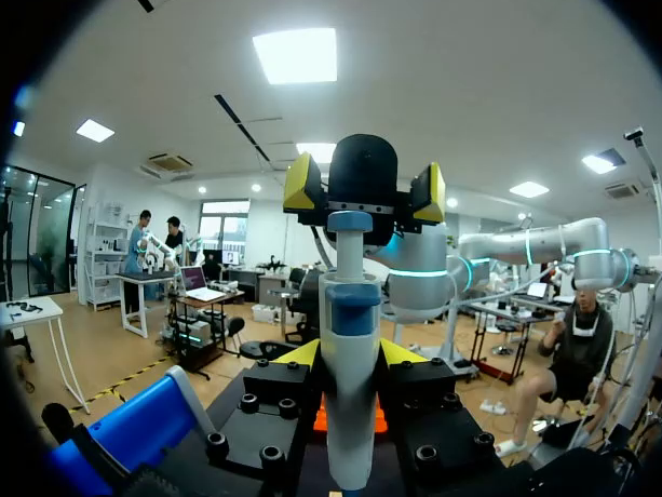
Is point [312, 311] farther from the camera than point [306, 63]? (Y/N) Y
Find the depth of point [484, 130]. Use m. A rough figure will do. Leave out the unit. 1.9
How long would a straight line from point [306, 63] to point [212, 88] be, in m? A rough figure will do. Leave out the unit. 0.9
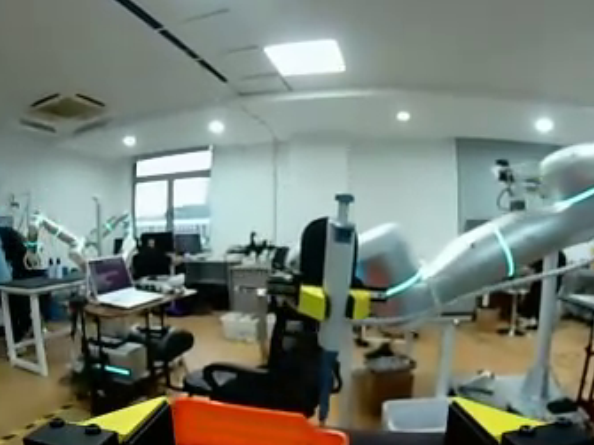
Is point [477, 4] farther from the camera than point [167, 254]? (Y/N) N
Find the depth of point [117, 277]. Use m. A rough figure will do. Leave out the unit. 2.1
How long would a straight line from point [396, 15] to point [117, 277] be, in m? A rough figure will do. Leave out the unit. 2.6
